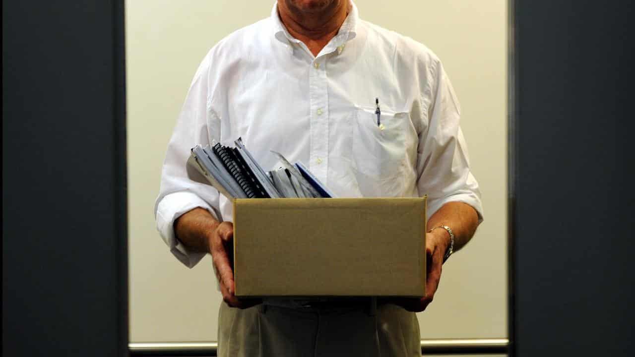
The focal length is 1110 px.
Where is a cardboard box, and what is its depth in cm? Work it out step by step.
Position in the image: (329, 246)
Endpoints: (233, 246), (424, 246)
Span in the image = 424 - 233 = 191 px
True span: about 37.0 cm
Depth = focal length * true span / span in the image = 1110 * 37.0 / 191 = 215.0 cm
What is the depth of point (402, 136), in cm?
279.2
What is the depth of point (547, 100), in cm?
208.2
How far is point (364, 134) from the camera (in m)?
2.772
